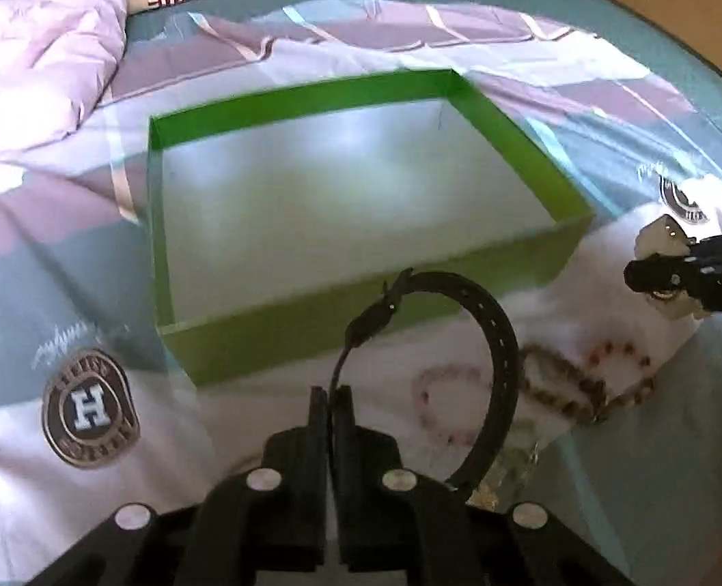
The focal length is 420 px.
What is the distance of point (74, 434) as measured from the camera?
0.212 metres

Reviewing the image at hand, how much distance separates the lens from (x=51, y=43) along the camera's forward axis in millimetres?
378

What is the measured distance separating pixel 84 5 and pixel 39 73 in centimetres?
15.7

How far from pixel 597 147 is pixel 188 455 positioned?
493 mm

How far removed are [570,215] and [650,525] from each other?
225 millimetres

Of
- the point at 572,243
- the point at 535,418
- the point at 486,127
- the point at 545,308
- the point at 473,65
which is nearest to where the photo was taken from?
the point at 535,418

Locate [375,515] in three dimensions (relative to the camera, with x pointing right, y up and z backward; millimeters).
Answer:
(3, -43, -73)

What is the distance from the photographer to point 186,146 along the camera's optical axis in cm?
31.7

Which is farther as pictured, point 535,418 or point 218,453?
point 535,418

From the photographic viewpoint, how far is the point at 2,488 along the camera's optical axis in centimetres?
17.8

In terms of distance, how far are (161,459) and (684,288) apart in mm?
310

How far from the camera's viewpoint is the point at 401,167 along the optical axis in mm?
365

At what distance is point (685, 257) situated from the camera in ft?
0.575

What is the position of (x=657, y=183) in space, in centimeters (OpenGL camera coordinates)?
(34.7, 12.5, -38.7)

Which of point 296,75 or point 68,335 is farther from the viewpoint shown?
point 296,75

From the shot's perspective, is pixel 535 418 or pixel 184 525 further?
pixel 535 418

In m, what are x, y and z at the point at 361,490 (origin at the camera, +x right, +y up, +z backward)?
(0.001, -0.040, -0.078)

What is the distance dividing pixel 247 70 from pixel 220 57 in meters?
0.070

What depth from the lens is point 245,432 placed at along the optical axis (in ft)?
0.745

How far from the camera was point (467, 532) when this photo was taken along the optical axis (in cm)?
6.4

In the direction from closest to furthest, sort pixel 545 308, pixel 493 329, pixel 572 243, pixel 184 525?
pixel 184 525, pixel 493 329, pixel 572 243, pixel 545 308

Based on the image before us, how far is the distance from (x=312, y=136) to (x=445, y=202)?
13.2cm

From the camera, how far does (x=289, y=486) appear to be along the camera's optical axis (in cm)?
7.9
